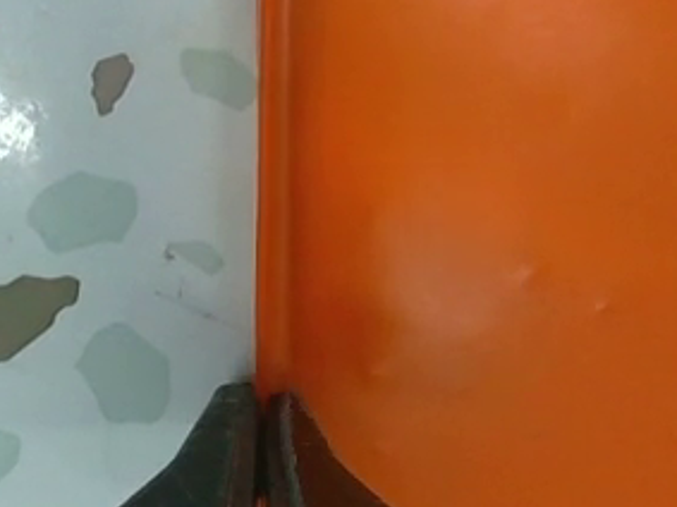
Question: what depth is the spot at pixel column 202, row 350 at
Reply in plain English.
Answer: The depth is 6 inches.

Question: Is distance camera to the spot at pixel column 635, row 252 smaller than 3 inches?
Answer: nope

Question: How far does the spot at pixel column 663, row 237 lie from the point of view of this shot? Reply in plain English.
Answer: Around 6 inches.

